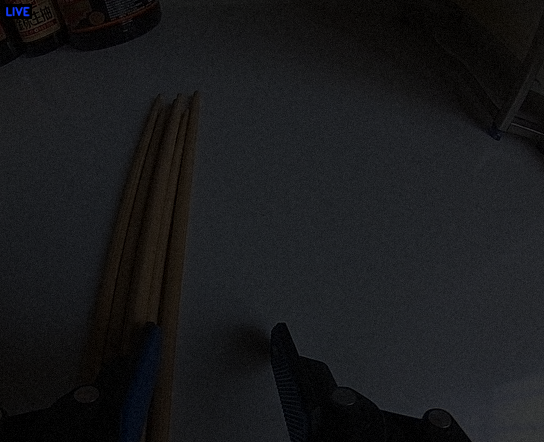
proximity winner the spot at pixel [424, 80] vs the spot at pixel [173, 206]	the spot at pixel [173, 206]
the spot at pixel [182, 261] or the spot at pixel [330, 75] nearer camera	the spot at pixel [182, 261]
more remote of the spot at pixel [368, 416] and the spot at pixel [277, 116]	the spot at pixel [277, 116]
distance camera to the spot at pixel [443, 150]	0.200m
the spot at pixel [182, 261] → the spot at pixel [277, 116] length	0.114m
